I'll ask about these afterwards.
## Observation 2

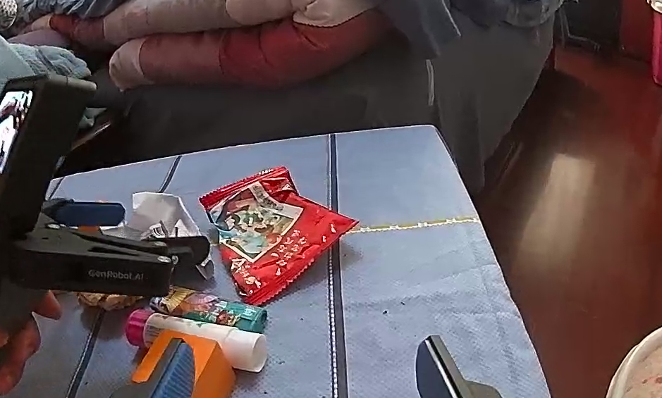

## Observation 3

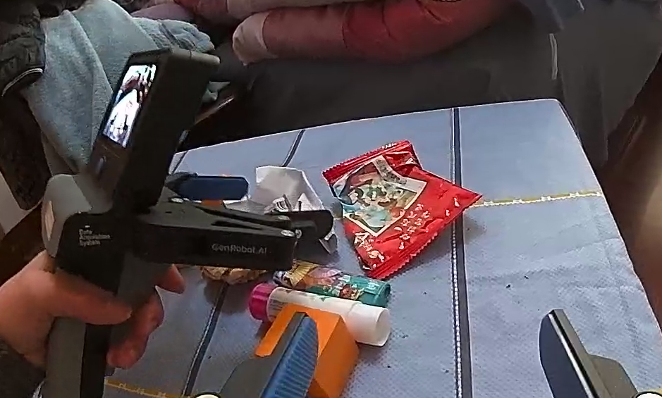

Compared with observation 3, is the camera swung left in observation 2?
No.
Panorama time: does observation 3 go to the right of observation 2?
No.
